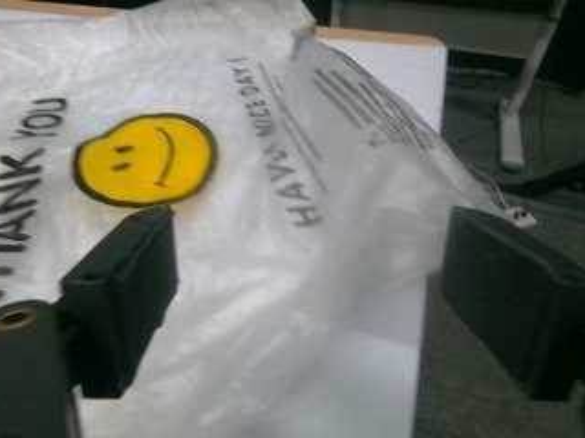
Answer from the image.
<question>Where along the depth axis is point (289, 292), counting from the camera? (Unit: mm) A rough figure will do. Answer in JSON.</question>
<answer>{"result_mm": 172}</answer>
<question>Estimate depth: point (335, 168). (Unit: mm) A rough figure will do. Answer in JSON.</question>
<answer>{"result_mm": 213}</answer>
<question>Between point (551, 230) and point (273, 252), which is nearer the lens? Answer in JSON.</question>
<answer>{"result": "point (273, 252)"}</answer>
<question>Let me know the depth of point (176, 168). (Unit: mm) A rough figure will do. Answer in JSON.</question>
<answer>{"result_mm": 236}</answer>
